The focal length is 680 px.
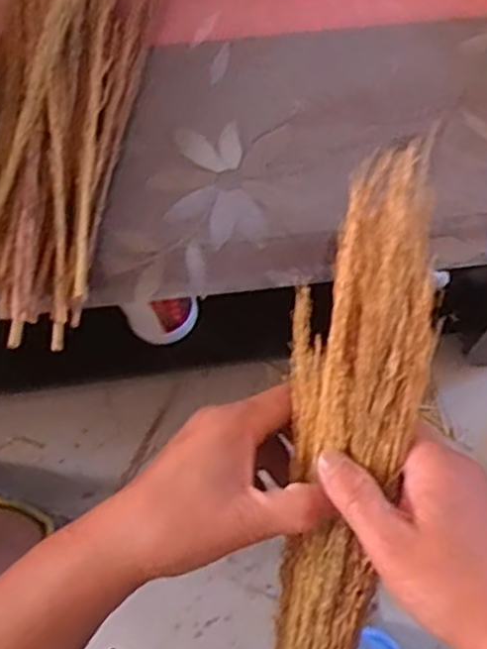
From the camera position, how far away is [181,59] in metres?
0.48

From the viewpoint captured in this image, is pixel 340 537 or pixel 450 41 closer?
pixel 340 537

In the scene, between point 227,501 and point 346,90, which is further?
point 346,90

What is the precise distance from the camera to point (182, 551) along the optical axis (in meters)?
0.32

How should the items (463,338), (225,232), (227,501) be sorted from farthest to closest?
(463,338)
(225,232)
(227,501)

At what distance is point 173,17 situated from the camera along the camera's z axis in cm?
48.6

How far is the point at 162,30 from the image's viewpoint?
0.48 metres

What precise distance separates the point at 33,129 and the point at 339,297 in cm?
22.6

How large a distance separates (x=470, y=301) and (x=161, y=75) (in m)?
0.49

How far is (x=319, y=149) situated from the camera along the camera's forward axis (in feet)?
1.49

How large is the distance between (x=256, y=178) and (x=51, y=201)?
5.08 inches

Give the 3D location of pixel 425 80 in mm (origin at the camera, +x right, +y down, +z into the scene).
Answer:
(127, -171, 461)

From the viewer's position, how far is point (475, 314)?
80.1 cm

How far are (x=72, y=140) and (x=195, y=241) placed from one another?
0.10m

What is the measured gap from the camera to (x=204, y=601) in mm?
816

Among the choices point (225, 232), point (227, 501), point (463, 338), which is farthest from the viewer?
point (463, 338)

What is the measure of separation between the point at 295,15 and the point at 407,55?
8.9cm

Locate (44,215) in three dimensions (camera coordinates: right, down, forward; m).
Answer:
(-0.118, -0.066, 0.421)

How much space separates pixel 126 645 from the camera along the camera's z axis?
80.3 cm

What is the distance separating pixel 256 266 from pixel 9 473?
576mm

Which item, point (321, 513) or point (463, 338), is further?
point (463, 338)

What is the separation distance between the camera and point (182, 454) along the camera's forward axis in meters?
0.34

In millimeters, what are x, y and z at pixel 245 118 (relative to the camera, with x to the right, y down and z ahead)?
(2, -141, 462)
